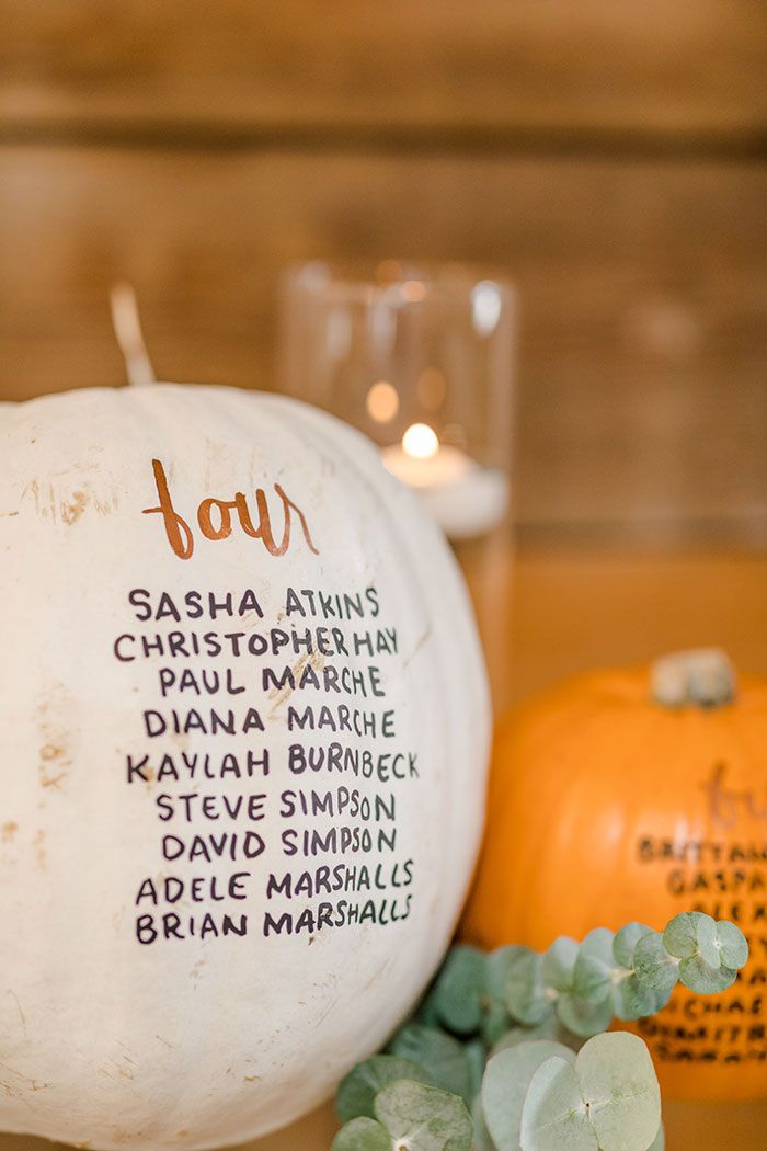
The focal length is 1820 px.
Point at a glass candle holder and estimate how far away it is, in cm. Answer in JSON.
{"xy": [412, 375], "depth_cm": 79.6}
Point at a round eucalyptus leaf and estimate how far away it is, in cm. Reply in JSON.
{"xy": [373, 1083], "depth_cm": 55.1}
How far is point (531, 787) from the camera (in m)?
0.615
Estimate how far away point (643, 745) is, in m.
0.606
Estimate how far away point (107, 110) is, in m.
0.963
